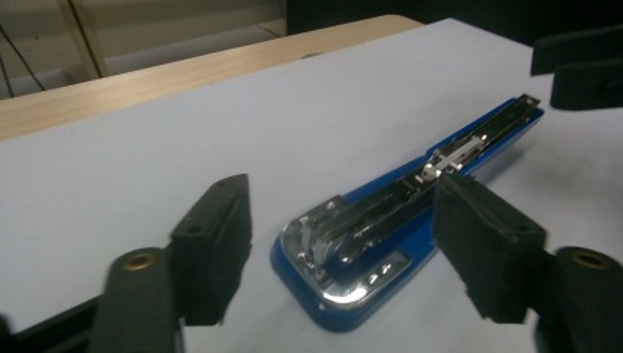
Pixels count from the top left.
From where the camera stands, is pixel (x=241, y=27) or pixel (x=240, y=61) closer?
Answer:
pixel (x=240, y=61)
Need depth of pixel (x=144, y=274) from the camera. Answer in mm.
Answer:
63 millimeters
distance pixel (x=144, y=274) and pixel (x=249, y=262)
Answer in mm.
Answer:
100 millimeters
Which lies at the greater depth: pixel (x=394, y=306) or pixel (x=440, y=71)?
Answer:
pixel (x=440, y=71)
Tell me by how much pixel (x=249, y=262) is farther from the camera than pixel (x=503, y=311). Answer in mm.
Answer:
89 millimeters
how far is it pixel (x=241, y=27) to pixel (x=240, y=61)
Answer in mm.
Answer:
1266 millimeters
